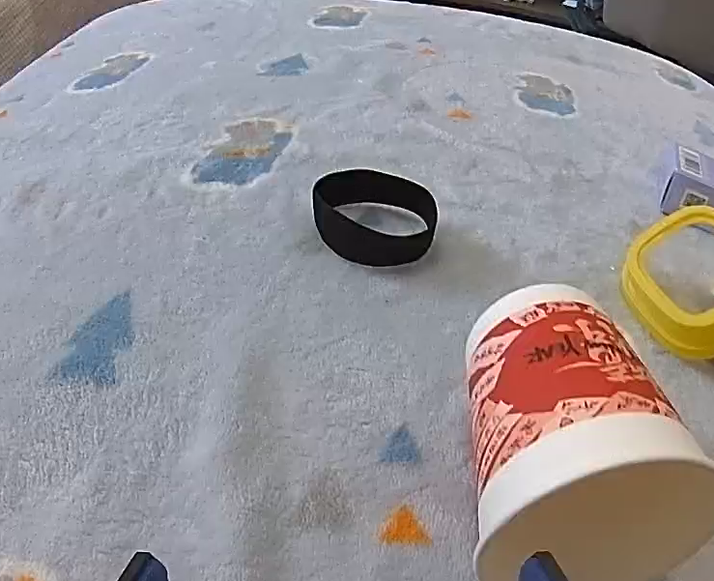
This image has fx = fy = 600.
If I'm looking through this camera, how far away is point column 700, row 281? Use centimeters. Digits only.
28.4
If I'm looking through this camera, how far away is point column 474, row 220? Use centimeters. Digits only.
30.1
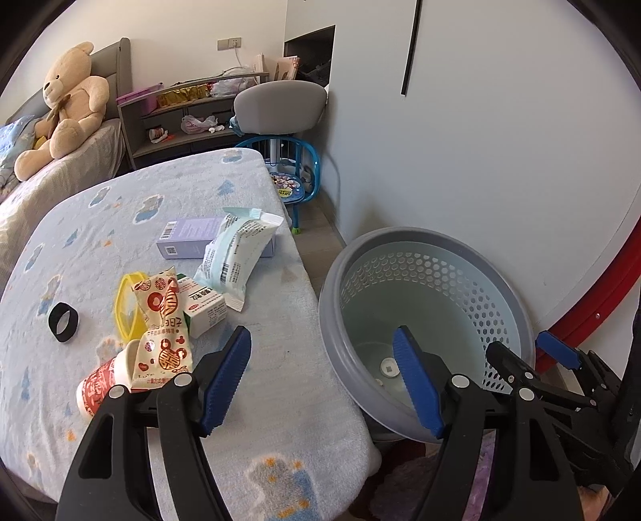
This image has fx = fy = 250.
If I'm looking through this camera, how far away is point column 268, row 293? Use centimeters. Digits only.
25.9
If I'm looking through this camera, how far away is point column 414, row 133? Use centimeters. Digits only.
46.1
